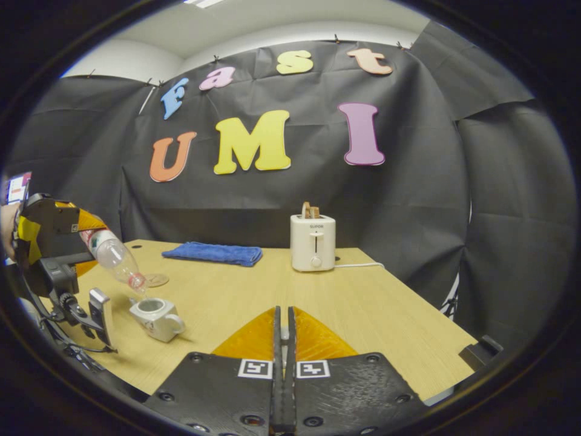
- Camera distance of the folded blue cloth seen at 213,252 (millimetres)? Use a full sentence.
- From where the picture was taken, the folded blue cloth seen at 213,252 is about 628mm away.
- Farther one, the wooden table seen at 383,315 or the white toaster seen at 313,242? Use a full sentence.
- Between the white toaster seen at 313,242 and the wooden table seen at 383,315, the one that lies farther from the camera is the white toaster.
- camera to the spot at 245,291 distance pls
(Unit: millimetres) Tell me briefly.
- The depth at the spot at 245,291 is 395mm.
- Estimate depth: the spot at 305,309. (Unit: millimetres) Use a full sentence.
- The z-distance from the camera to the spot at 305,309 is 317mm.
- Checking: how far is the spot at 226,224 from my camera right now (millimetres)? Tell me briefly.
- Measured from the camera, the spot at 226,224 is 799mm away.
- how far away is the spot at 353,286 from the camera in this shot
(Unit: millimetres) Tell me briefly.
- The spot at 353,286 appears at a camera distance of 410mm.
- depth check: the spot at 238,143 vs the spot at 252,269, which is farther
Use a full sentence.
- Checking the spot at 238,143 against the spot at 252,269, the farther from the camera turns out to be the spot at 238,143.
- Where along the depth axis is the spot at 241,132, counting from the camera (millimetres)? Use a full sentence.
- Relative to the camera, the spot at 241,132 sits at a depth of 778mm.
